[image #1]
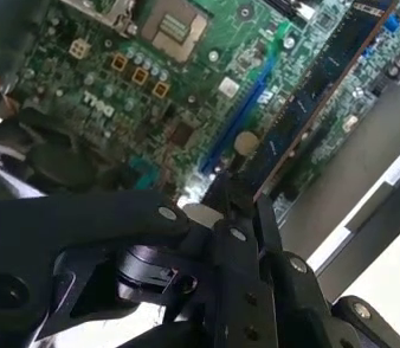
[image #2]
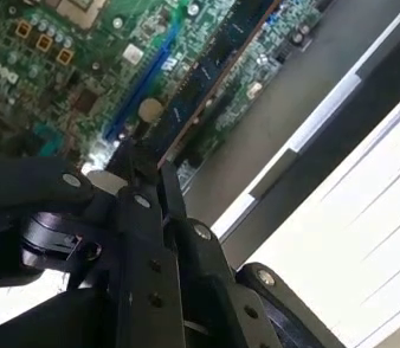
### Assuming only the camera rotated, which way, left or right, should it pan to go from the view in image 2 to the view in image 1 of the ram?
left

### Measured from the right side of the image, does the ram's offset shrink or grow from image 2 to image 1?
shrink

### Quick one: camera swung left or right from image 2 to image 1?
left

